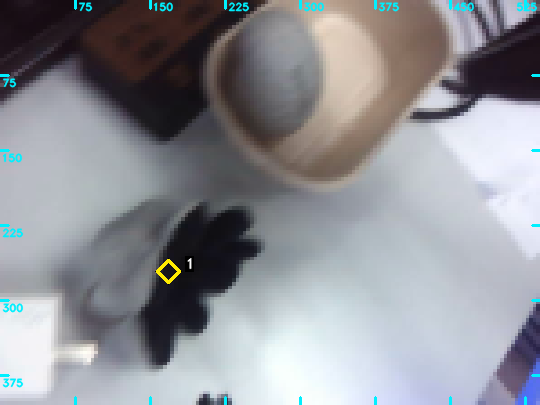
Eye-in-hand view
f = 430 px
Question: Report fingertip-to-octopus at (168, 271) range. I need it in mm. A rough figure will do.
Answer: 98 millimeters.

